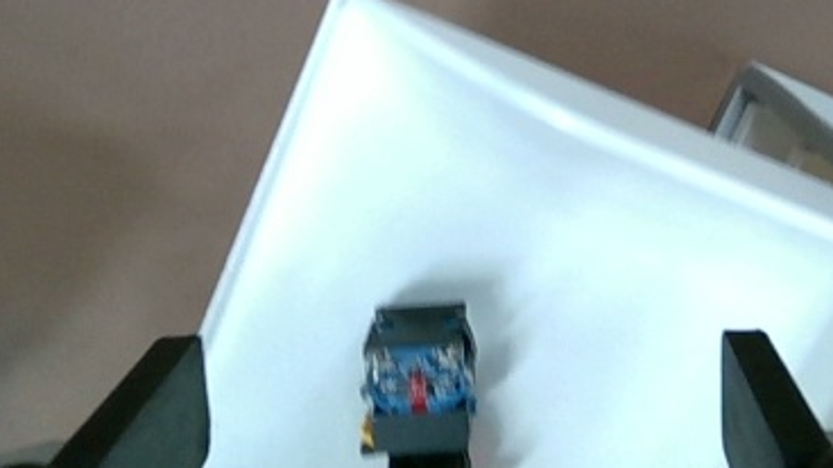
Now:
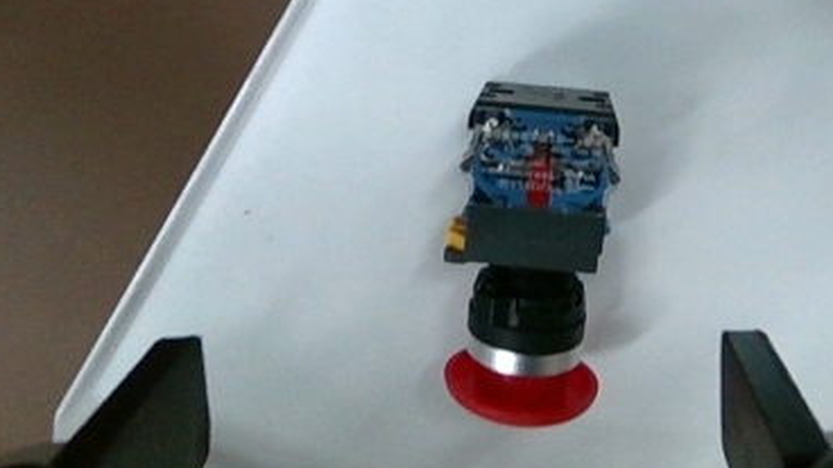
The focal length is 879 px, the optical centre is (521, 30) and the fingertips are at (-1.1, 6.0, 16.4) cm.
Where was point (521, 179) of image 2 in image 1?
[404, 393]
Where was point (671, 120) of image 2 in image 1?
[512, 315]
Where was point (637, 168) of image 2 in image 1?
[493, 352]
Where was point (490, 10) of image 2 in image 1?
[366, 261]
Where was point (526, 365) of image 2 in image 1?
out of view
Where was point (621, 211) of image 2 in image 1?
[488, 382]
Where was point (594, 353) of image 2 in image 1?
out of view
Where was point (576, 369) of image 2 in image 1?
out of view
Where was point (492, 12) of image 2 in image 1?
[368, 262]
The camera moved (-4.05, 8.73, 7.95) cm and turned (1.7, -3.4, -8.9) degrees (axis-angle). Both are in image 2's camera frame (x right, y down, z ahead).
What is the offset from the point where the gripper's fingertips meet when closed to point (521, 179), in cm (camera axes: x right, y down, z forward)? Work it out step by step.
Match in image 1: (404, 393)
Lens distortion: small
Without the rotation = (404, 393) rotated by (-1.7, 3.4, 8.9) degrees = (399, 402)
Parallax in y = 402 − 179 = 223 px
Pixels from centre = 402 − 30 = 372 px
Depth = (focal length × move down − pixels from centre × move ahead) / parallax = (879 × 8.73 − 372 × 7.95) / 223 = (7673.67 − 2957.4) / 223 = 4716.27 / 223 = 21.1 cm
Right of the camera = (x − centre x) × depth / focal length = (521 − 521) × 21.1 / 879 = 0.0 cm
Down from the camera = (y − centre y) × depth / focal length = (179 − 30) × 21.1 / 879 = 3.6 cm
Offset = (right, down, depth) − fingertips = (0.0, 3.6, 21.1) − (-1.1, 6.0, 16.4) = (1.1, -2.4, 4.7) cm
If I closed now, would that point be between the fingertips? no
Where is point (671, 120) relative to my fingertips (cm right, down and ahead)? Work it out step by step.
Match in image 1: (512, 315)
Lens distortion: small
Without the rotation = (512, 315) rotated by (-1.7, 3.4, 8.9) degrees = (518, 343)
Parallax in y = 343 − 120 = 223 px
Pixels from centre = 343 − 30 = 313 px
Depth = (focal length × move down − pixels from centre × move ahead) / parallax = (879 × 8.73 − 313 × 7.95) / 223 = (7673.67 − 2488.35) / 223 = 5185.32 / 223 = 23.3 cm
Right of the camera = (x − centre x) × depth / focal length = (671 − 521) × 23.3 / 879 = 4.0 cm
Down from the camera = (y − centre y) × depth / focal length = (120 − 30) × 23.3 / 879 = 2.4 cm
Offset = (right, down, depth) − fingertips = (4.0, 2.4, 23.3) − (-1.1, 6.0, 16.4) = (5.1, -3.6, 6.9) cm
If I closed now, would that point be between the fingertips? no
